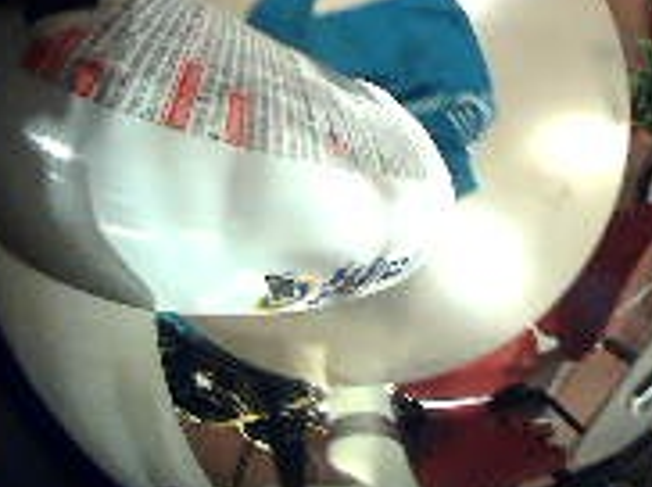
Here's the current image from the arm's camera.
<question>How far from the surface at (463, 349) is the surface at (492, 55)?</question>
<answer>449 mm</answer>
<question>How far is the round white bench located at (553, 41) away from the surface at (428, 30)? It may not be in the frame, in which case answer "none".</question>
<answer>225 mm</answer>
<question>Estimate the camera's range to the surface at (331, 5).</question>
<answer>263 mm</answer>
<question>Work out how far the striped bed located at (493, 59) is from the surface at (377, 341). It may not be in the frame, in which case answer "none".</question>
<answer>none</answer>
